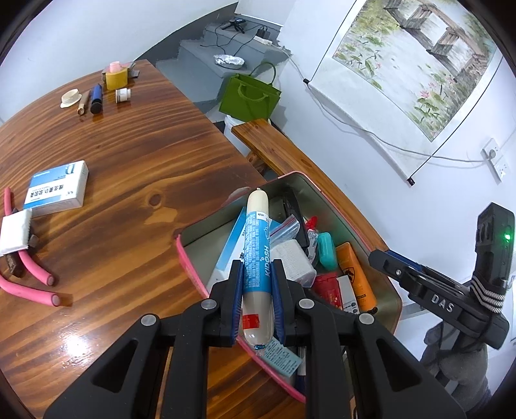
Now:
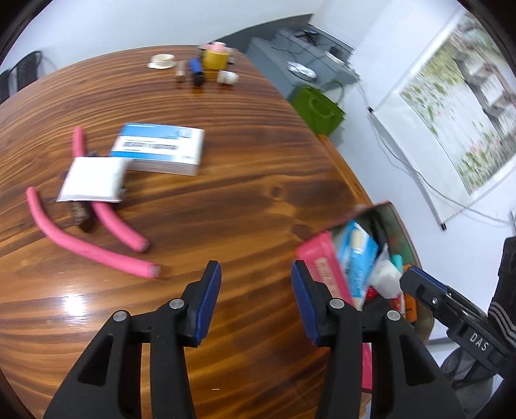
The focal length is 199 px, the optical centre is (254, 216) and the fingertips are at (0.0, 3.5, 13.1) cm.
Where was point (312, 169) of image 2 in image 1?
[203, 162]
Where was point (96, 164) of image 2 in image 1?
[13, 220]
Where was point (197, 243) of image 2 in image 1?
[87, 269]
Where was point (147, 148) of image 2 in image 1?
[45, 194]
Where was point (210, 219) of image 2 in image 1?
[95, 245]
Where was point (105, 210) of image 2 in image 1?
[24, 257]
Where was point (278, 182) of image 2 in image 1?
[158, 189]
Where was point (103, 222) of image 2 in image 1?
[28, 266]
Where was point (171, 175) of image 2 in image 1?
[66, 212]
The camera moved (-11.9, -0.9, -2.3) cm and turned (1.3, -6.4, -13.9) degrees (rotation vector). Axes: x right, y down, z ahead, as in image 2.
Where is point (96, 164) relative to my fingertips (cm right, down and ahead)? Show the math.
In image 1: (13, 220)
Lens distortion: too large to triangulate
Depth by eye ≈ 15.9 cm
Right of the camera ≈ -17.1 cm
Down from the camera ≈ -5.7 cm
From the fingertips = (right, down, depth) - fingertips = (-17.1, -5.7, 15.9) - (0.0, 3.5, 13.1) = (-17.1, -9.2, 2.8) cm
Would closing now pinch that exact spot? no
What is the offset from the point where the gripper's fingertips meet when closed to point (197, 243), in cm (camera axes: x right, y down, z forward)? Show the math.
In image 1: (87, 269)
Lens distortion: too large to triangulate
Depth by eye ≈ 20.0 cm
Right of the camera ≈ -5.9 cm
Down from the camera ≈ 2.8 cm
From the fingertips = (right, down, depth) - fingertips = (-5.9, 2.8, 20.0) - (0.0, 3.5, 13.1) = (-5.9, -0.7, 6.9) cm
Would closing now pinch that exact spot? no
